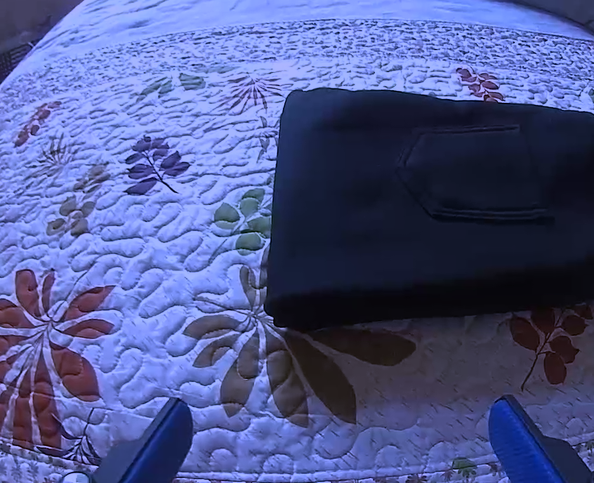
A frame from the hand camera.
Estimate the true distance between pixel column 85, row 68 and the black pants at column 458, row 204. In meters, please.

0.614

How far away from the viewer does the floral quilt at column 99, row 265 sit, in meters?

0.283

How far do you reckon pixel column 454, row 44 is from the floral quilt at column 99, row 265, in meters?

0.535

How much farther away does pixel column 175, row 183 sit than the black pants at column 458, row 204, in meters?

0.092

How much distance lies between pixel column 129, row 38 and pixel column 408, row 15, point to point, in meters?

0.501

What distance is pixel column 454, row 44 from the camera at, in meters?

0.492

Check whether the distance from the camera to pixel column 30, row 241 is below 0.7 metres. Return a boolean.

true

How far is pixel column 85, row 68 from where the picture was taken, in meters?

0.539

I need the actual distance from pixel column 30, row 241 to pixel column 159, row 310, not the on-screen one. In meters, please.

0.172

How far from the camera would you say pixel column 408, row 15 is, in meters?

0.576

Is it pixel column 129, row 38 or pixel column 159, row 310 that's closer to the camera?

pixel column 159, row 310

